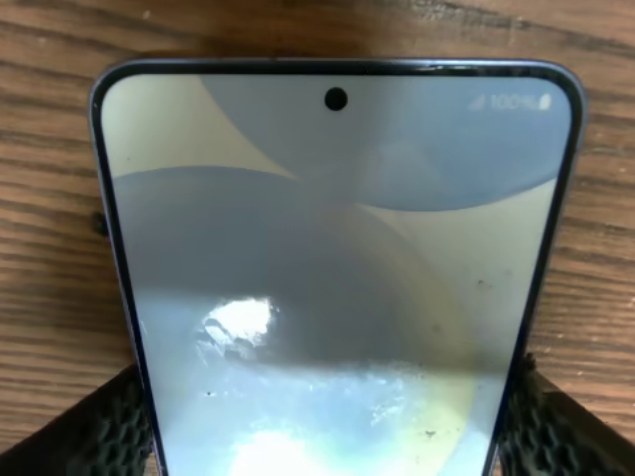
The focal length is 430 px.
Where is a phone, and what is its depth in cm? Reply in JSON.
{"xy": [334, 189], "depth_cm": 7.4}
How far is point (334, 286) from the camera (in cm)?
8.2
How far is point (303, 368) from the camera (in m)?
0.090
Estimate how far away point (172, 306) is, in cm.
8.4
